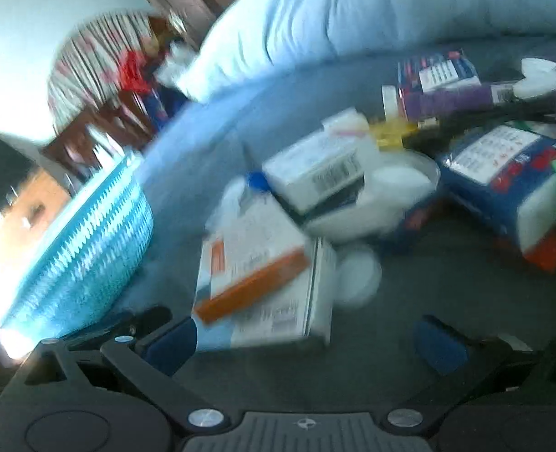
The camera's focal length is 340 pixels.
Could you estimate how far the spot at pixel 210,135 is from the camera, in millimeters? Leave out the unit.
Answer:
582
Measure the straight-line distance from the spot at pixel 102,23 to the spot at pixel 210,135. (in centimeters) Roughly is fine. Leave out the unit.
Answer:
226
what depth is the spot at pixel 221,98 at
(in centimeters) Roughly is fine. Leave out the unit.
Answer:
80
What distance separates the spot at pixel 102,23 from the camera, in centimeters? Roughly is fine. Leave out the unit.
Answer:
194
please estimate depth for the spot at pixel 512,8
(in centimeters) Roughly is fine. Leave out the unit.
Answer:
22
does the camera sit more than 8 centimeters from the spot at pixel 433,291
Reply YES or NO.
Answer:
YES
